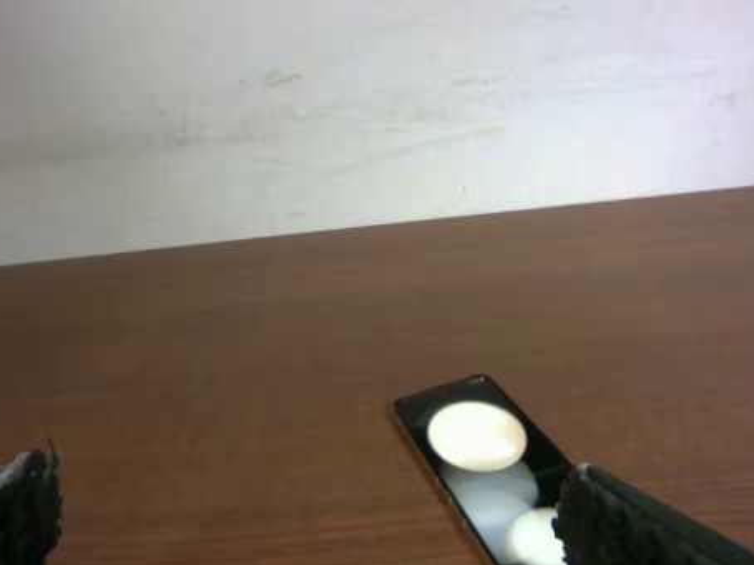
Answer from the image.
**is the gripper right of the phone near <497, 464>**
no

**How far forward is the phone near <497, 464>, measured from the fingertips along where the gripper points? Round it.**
That'd be 17 cm.

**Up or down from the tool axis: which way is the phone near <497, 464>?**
Shift down.

